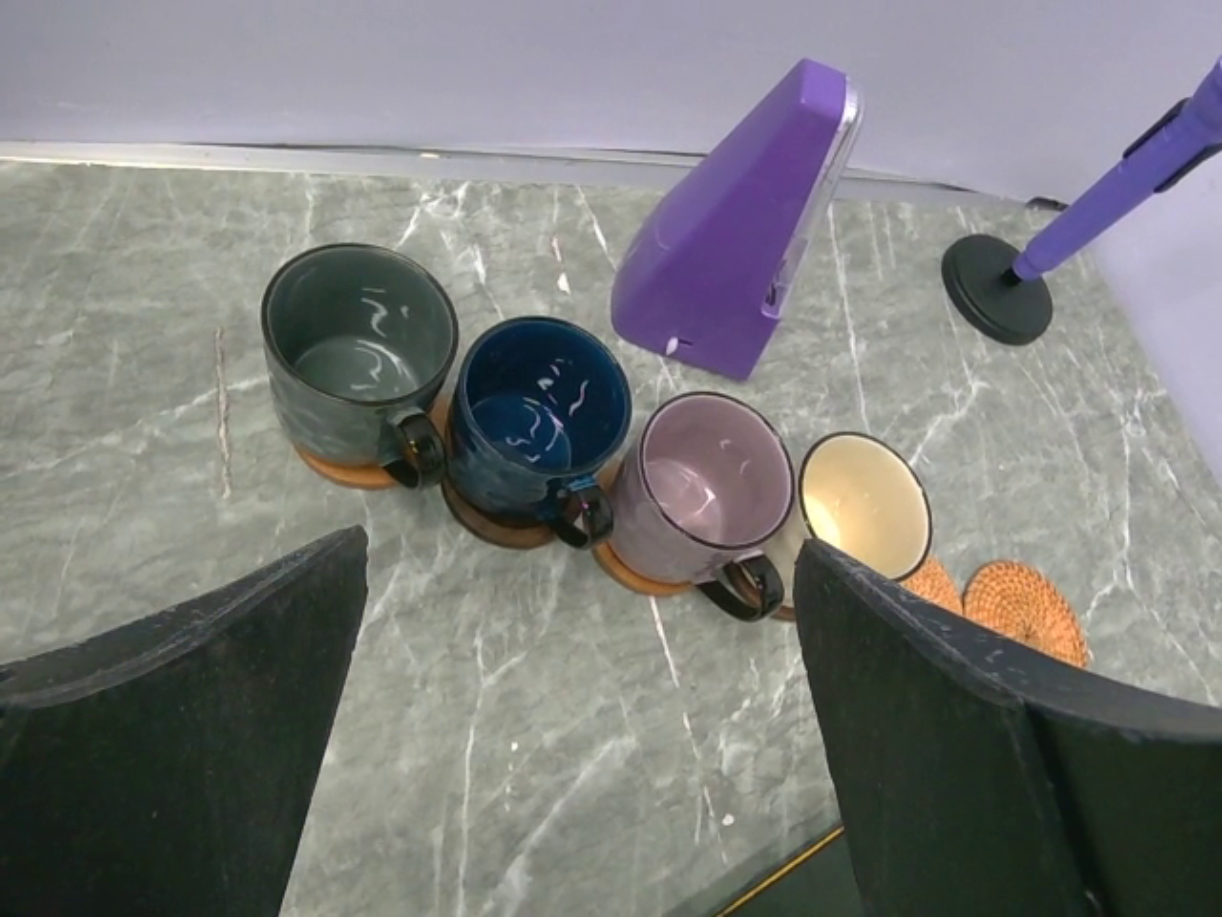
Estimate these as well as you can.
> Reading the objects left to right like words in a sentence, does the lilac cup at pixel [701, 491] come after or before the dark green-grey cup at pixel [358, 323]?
after
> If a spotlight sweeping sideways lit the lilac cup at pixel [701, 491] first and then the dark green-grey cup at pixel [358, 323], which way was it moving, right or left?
left
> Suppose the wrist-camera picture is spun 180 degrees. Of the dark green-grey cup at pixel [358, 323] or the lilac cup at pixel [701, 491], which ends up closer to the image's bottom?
the dark green-grey cup
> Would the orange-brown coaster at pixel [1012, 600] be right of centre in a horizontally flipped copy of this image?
no
